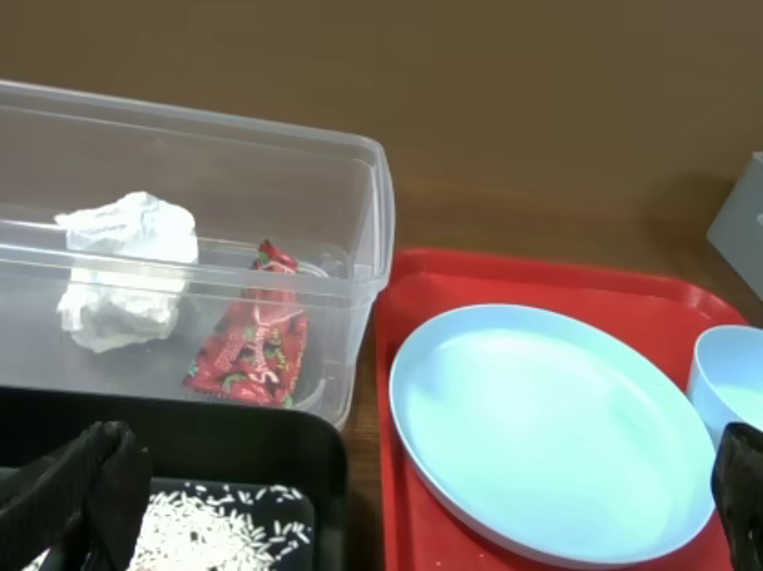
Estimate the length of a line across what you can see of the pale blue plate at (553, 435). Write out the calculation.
Real span ≈ 18.1 cm
Edge pixels: (395, 360), (708, 516)
Span in pixels = √((708 - 395)² + (516 - 360)²) = 350 px
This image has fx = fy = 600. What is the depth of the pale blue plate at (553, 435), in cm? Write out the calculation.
Depth = focal length × real span / span in pixels = 600 × 18.1 / 350 = 31.0 cm
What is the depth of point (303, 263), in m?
0.434
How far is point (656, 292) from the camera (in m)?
0.506
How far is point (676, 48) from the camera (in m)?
0.591
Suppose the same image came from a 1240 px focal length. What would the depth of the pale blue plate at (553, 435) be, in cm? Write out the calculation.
Depth = focal length × real span / span in pixels = 1240 × 18.1 / 350 = 64.1 cm
